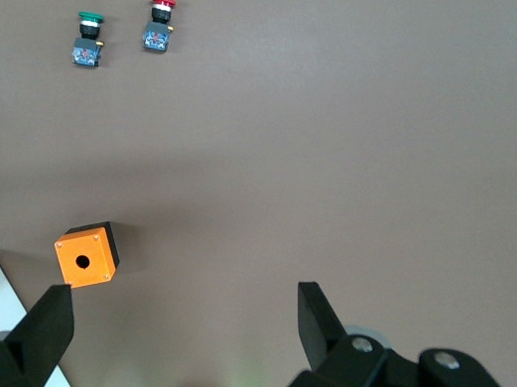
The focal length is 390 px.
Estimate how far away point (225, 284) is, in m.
0.665
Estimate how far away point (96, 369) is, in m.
0.687
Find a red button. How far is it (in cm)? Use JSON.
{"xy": [159, 21], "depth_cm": 58.6}
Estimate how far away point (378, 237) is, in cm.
65.3
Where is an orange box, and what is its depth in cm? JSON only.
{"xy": [86, 255], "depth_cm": 58.9}
